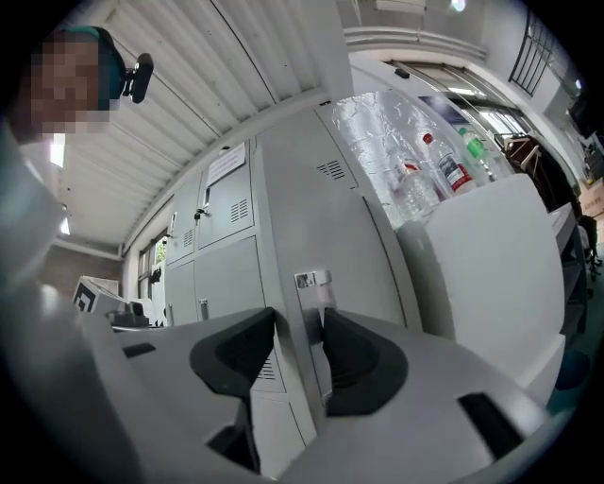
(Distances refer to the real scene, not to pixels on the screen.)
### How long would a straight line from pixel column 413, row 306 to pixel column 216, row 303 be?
Roughly 499 mm.

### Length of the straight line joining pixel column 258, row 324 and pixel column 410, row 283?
Roughly 282 mm.

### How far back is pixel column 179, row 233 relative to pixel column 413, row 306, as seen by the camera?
Roughly 314 mm.

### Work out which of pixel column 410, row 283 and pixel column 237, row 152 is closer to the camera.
Pixel column 410, row 283.

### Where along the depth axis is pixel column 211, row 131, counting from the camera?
Roughly 1213 mm.

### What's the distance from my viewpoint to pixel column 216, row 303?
Roughly 369 mm.

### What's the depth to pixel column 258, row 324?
Roughly 81 mm.

